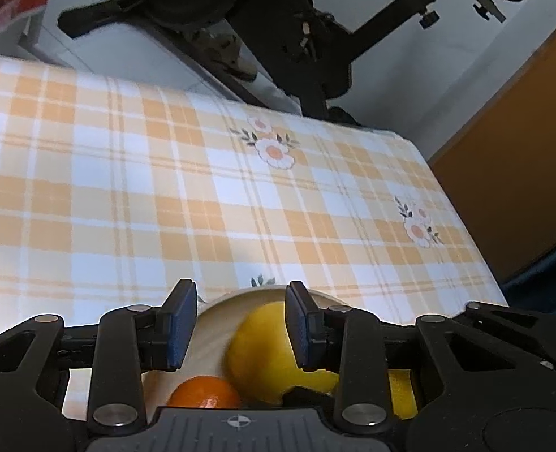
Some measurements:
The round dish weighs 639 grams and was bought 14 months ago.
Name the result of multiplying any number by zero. Zero
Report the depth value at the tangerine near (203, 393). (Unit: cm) ~17.5 centimetres
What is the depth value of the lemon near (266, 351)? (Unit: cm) ~19.7 centimetres
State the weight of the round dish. 639 grams
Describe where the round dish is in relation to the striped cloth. The round dish is on top of the striped cloth.
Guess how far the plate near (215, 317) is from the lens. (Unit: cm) ~21.5 centimetres
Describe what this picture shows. A black gripper is held over a round dish of yellow and orange fruit on a table covered with a striped, flowery cloth.
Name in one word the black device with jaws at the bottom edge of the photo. Gripper
